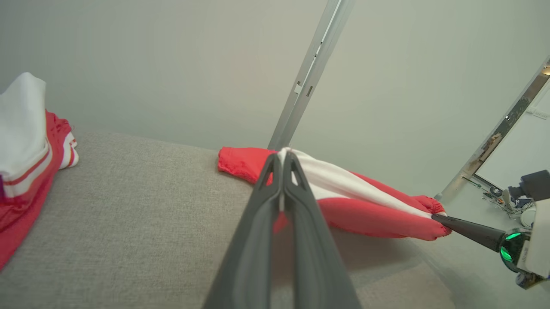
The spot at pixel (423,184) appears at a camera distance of 1099 millimeters.
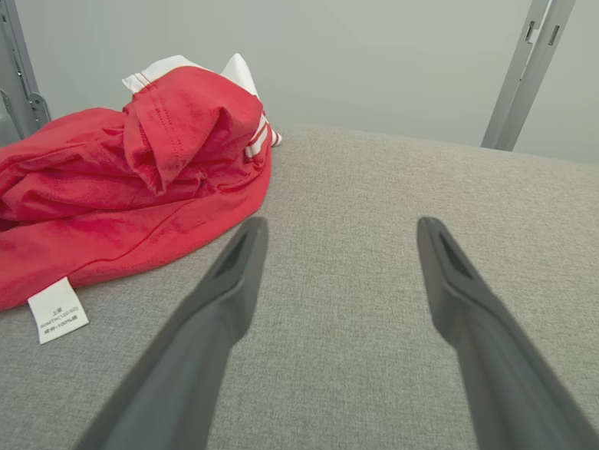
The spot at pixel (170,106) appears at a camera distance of 261 millimeters.
